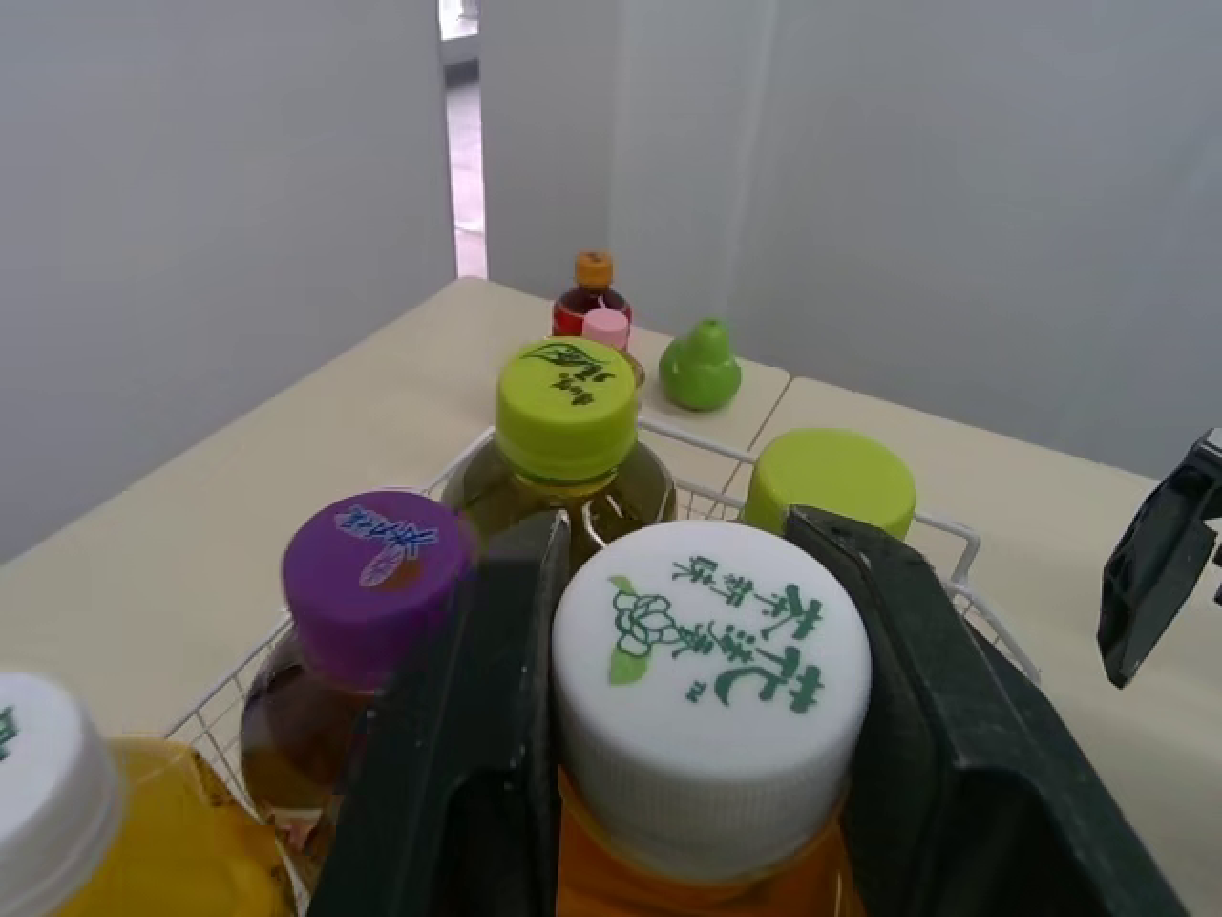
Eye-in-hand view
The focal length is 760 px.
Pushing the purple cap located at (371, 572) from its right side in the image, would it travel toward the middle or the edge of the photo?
The edge
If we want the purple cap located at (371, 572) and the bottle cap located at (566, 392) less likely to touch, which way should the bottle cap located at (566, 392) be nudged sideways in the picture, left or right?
Right
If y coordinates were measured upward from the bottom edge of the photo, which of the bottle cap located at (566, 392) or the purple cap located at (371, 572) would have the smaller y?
The purple cap
